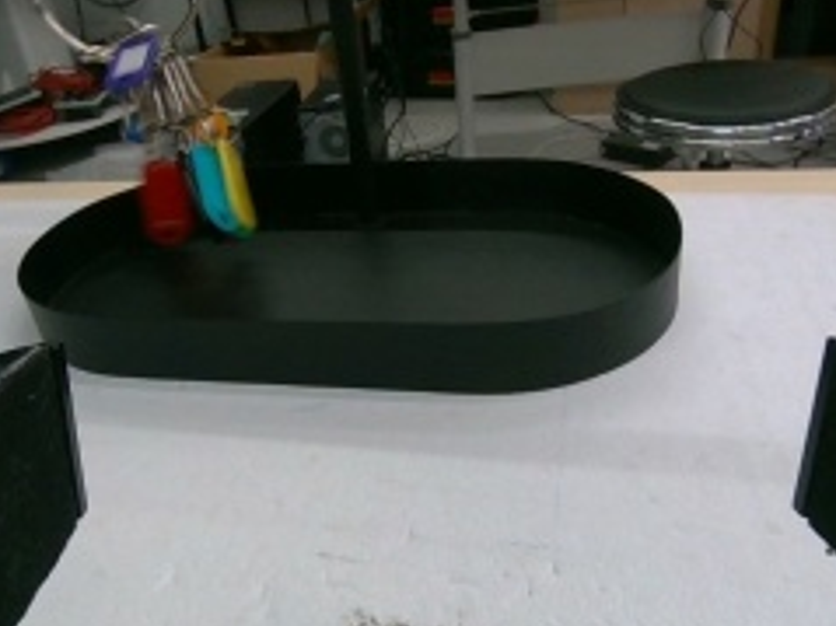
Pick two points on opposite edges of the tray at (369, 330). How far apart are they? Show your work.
Actual size ≈ 28.3 cm
Opposite edges: (19, 276), (676, 276)
Apparent size = 676 − 19 = 657 px
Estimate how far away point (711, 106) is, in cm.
111.5
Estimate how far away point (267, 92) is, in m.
1.86
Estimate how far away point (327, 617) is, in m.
0.20
